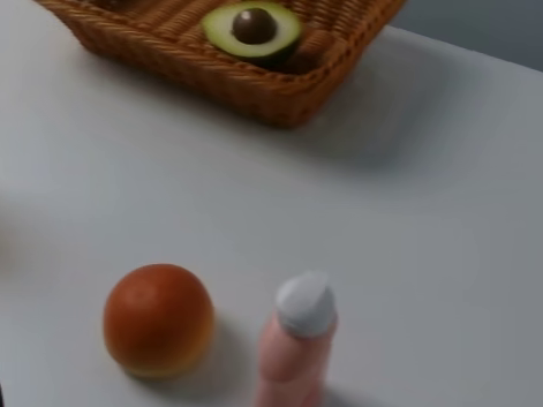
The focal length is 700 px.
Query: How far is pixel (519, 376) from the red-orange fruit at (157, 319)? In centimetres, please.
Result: 21.7 centimeters
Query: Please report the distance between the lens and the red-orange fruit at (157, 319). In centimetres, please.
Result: 37.7 centimeters
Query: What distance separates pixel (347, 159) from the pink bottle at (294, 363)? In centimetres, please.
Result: 24.6 centimeters
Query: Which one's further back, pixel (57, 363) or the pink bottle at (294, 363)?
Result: Pixel (57, 363)
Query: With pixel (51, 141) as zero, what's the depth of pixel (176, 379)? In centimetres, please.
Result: -13.1 centimeters
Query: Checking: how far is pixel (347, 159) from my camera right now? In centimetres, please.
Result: 54.1 centimeters
